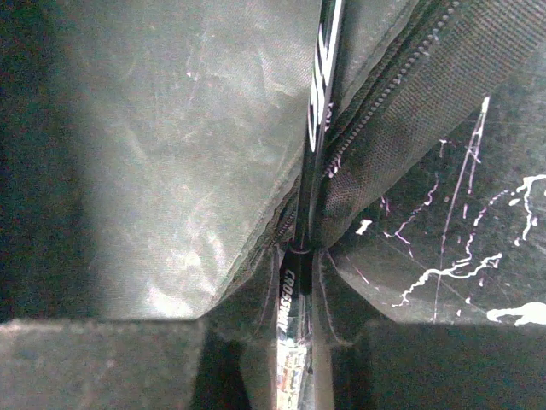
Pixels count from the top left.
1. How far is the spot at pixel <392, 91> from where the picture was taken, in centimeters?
9.8 cm
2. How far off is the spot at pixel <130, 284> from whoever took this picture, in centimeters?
20.1 cm
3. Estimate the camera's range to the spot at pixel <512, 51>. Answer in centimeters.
8.0 cm
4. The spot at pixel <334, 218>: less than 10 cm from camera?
no
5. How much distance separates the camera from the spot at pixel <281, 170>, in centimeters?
13.2 cm
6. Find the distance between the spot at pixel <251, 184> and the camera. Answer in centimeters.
14.3 cm
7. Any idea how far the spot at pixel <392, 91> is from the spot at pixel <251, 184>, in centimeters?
6.5 cm
